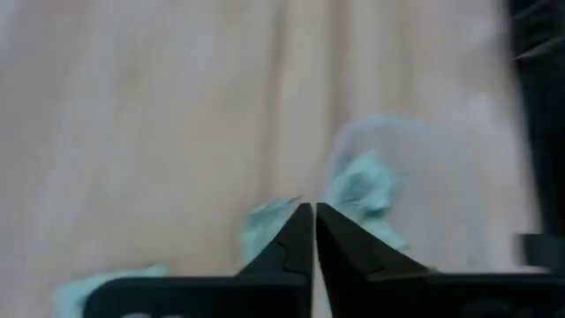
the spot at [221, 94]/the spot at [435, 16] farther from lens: spot at [435, 16]
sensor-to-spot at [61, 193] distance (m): 0.183
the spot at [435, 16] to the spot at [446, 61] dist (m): 0.052
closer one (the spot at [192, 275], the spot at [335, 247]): spot at [335, 247]
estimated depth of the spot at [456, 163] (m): 0.251
